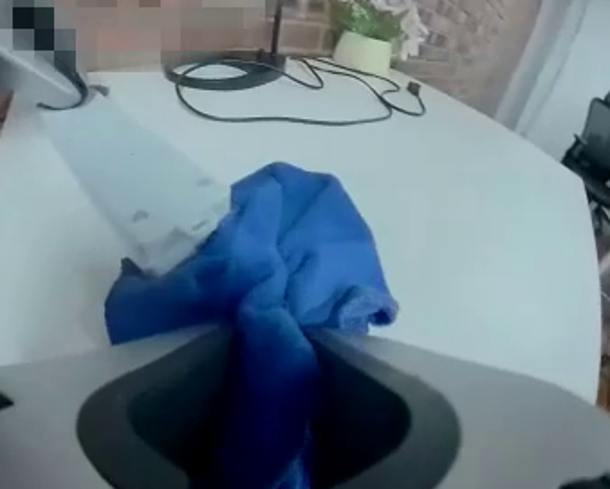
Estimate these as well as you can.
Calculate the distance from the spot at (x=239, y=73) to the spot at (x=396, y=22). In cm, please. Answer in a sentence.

Going straight from the spot at (x=239, y=73) to the spot at (x=396, y=22) covers 35.2 centimetres.

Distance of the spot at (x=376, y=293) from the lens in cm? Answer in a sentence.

From the viewpoint of this photo, the spot at (x=376, y=293) is 12.4 centimetres away.

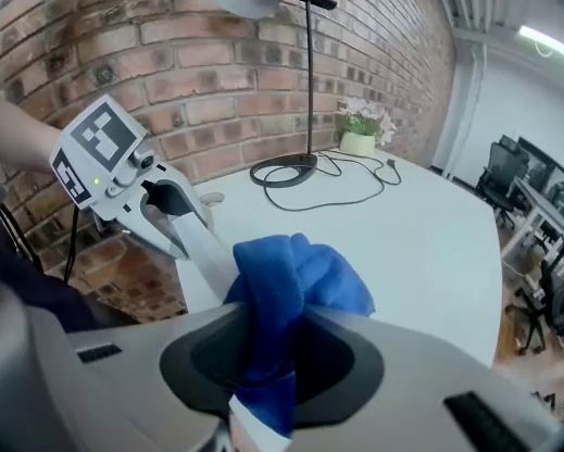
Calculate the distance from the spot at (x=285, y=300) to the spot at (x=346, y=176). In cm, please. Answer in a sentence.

Going straight from the spot at (x=285, y=300) to the spot at (x=346, y=176) covers 39.3 centimetres.

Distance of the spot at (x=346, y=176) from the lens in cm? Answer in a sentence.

From the viewpoint of this photo, the spot at (x=346, y=176) is 40.0 centimetres away.

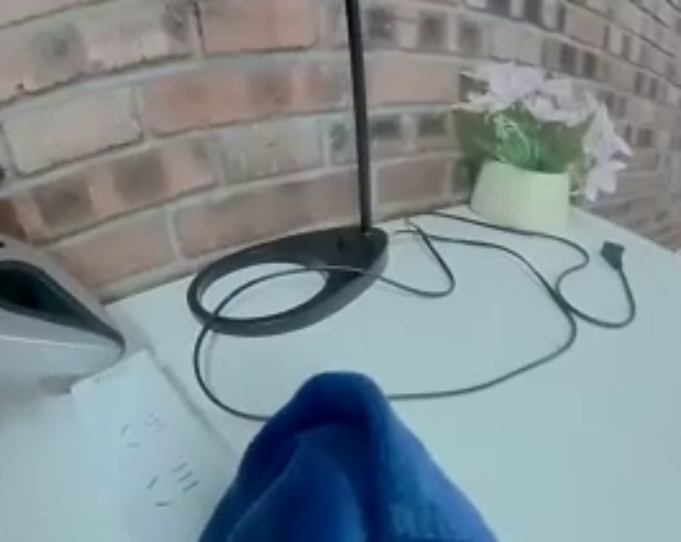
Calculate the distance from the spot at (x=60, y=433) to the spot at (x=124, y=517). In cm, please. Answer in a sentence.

Going straight from the spot at (x=60, y=433) to the spot at (x=124, y=517) covers 9.3 centimetres.

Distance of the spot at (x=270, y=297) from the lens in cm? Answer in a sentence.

From the viewpoint of this photo, the spot at (x=270, y=297) is 34.1 centimetres away.

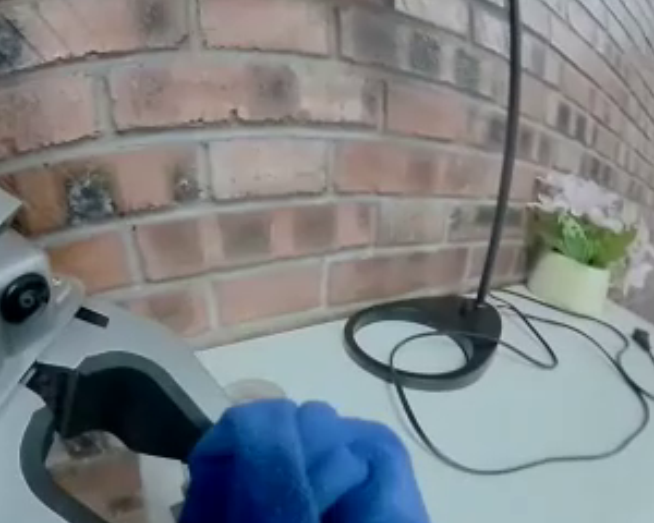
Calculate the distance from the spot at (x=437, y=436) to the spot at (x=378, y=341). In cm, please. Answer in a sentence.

Going straight from the spot at (x=437, y=436) to the spot at (x=378, y=341) covers 13.5 centimetres.

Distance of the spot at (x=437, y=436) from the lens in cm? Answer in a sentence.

From the viewpoint of this photo, the spot at (x=437, y=436) is 21.4 centimetres away.

